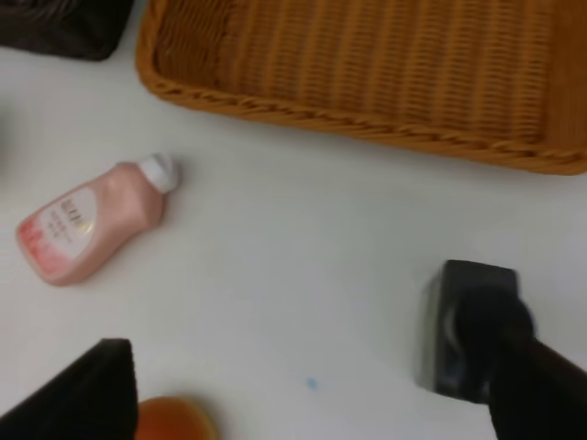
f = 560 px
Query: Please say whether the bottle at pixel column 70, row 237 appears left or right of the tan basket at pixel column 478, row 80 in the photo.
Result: Left.
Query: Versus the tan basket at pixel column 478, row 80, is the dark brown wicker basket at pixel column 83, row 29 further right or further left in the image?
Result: Left.
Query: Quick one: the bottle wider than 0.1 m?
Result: Nope.
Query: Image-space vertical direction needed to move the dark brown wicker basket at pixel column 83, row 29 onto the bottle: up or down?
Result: Down.
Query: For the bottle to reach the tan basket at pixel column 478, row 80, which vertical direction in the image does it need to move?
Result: Up.
